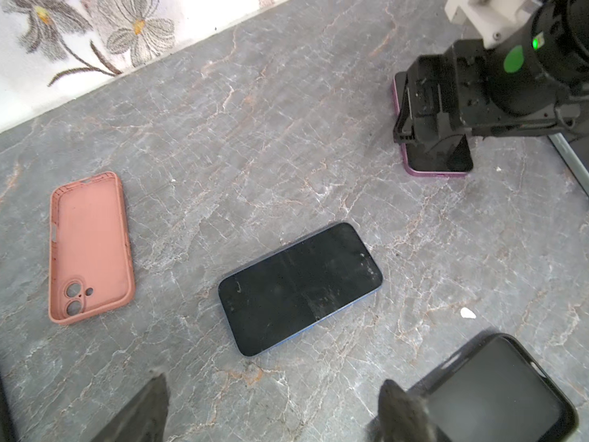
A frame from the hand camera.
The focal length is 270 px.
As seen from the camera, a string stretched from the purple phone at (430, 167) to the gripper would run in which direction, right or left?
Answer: left
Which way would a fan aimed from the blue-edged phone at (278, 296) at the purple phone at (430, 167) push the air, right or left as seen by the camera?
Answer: right
